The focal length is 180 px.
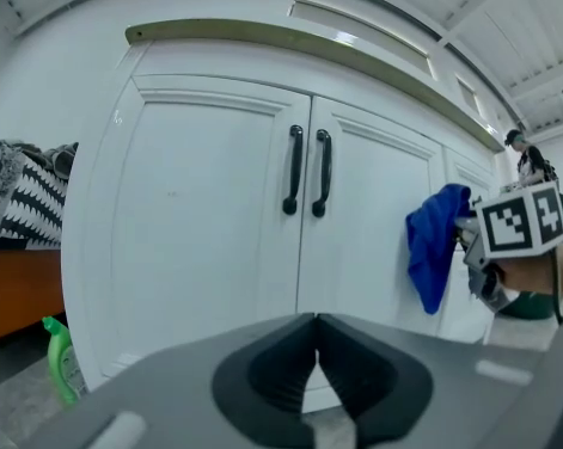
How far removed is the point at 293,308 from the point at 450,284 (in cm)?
32.2

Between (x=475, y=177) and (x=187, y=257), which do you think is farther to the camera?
(x=475, y=177)

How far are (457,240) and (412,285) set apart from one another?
0.105m

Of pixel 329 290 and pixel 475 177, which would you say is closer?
pixel 329 290

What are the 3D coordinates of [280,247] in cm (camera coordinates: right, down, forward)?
(-0.2, 2.8, 21.9)

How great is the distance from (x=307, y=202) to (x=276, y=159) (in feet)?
0.226

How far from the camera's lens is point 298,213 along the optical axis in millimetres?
224

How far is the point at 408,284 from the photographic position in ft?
0.797

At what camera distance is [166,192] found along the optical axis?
0.674 feet

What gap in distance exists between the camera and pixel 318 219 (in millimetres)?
228

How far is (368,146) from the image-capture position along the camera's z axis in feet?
0.818

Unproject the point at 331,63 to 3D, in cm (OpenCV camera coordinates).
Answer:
(7.8, -28.4, 24.6)

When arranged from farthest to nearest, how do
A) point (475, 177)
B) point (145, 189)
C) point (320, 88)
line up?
point (475, 177) > point (320, 88) > point (145, 189)

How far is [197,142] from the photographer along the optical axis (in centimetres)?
21.4

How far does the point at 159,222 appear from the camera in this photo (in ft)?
0.663

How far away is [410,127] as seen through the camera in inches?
10.34

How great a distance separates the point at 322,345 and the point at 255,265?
13.4 cm

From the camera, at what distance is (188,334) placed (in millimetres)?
198

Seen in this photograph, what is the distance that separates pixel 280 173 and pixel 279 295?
15.3 centimetres

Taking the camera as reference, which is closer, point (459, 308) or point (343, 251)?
point (343, 251)

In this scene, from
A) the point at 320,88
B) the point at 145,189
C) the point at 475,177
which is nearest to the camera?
the point at 145,189

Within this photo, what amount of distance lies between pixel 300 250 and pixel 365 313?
0.138 meters

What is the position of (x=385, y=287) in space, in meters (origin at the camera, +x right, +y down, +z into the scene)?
(0.155, 0.097, 0.236)
